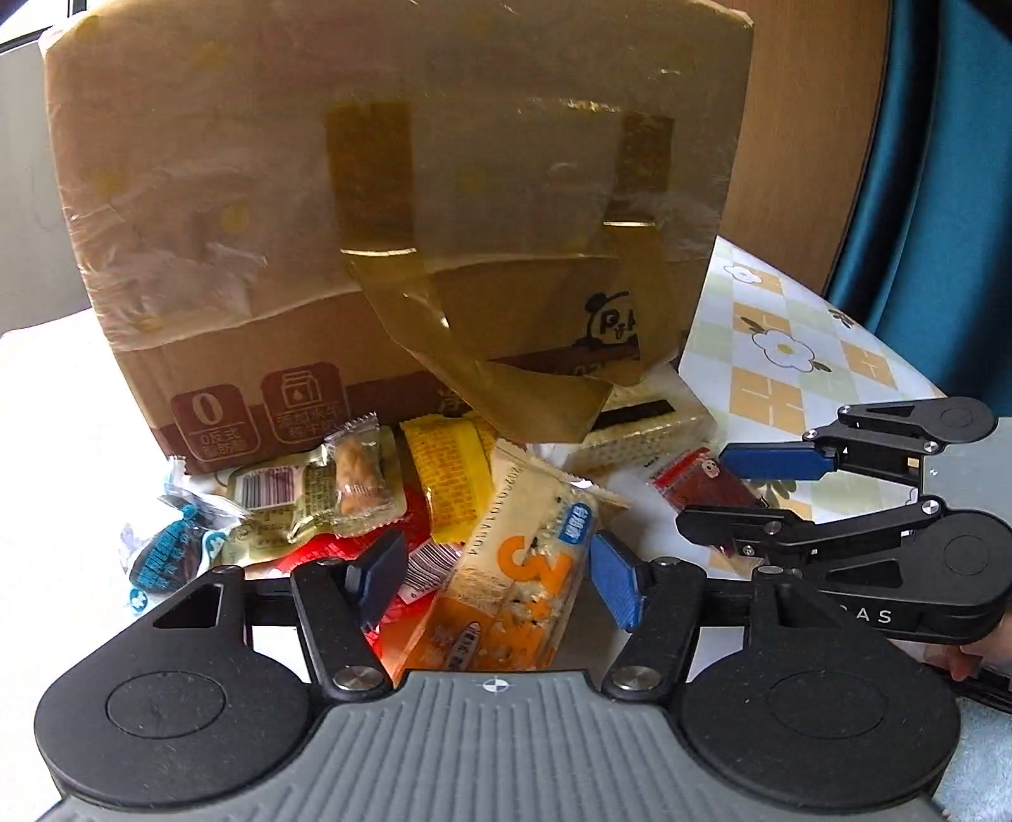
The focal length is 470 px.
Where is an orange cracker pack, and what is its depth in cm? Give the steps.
Pixel: (506, 588)
Endpoints: (462, 557), (571, 605)
Size in pixels = sqrt((571 - 462)^2 + (605 - 557)^2) = 119 px
Physical size ≈ 3.4 cm
Depth = focal length * physical size / size in pixels = 470 * 3.4 / 119 = 13.4 cm
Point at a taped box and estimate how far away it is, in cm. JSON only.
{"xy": [393, 209], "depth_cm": 14.6}
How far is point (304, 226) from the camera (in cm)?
13.9
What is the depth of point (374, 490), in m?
0.17
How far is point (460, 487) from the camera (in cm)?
18.9
